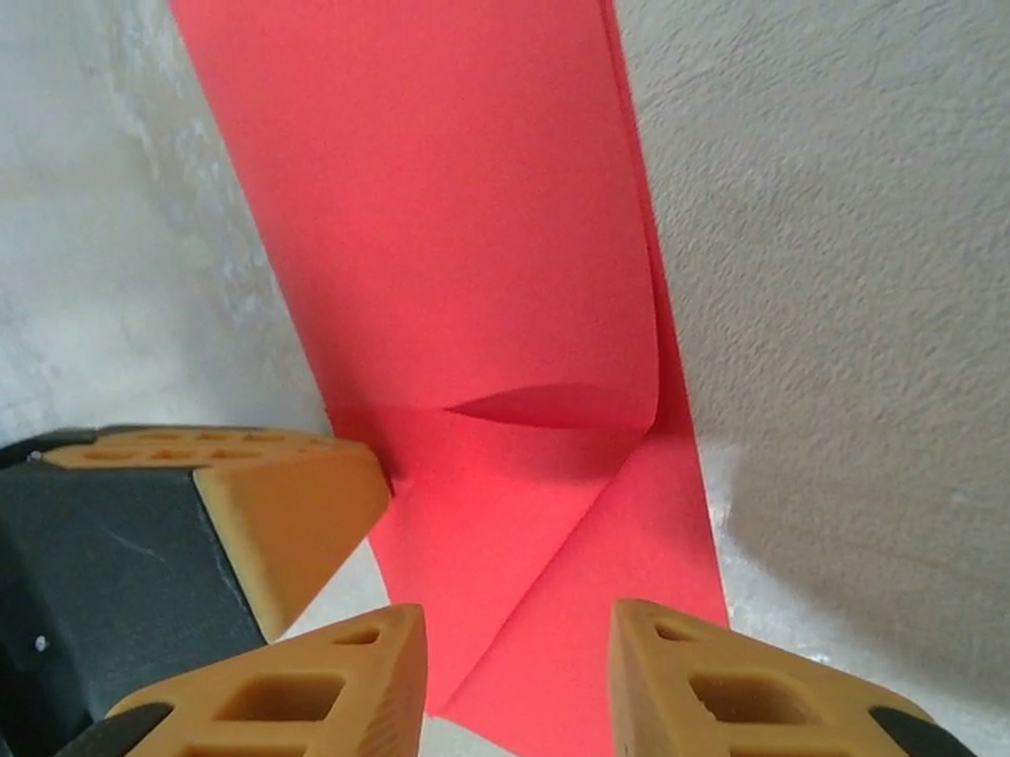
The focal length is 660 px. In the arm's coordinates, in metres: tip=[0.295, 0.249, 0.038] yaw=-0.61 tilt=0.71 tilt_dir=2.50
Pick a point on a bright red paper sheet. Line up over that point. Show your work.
Bright red paper sheet: pixel (436, 153)
Going straight down, the gripper lands at: (622, 542)
Error right in the image ≈ -0.039 m
Error up in the image ≈ 0.061 m
Image right, in the arm's axes = (cos(yaw), sin(yaw)) = (cos(-0.61), sin(-0.61)) = (0.820, -0.573)
Image up, in the arm's axes = (-sin(yaw), cos(yaw)) = (0.573, 0.820)
Move = error right × image right + error up × image up = -0.039 × (0.820, -0.573) + 0.061 × (0.573, 0.820) = (0.003, 0.072) m
New position = tip + move = (0.295, 0.249) + (0.003, 0.072) = (0.298, 0.321) m
Distance to move = √(0.003² + 0.072²) = 0.072 m
Lined up to begin with (within 0.02 m)? 0.072 ≥ 0.02, so no
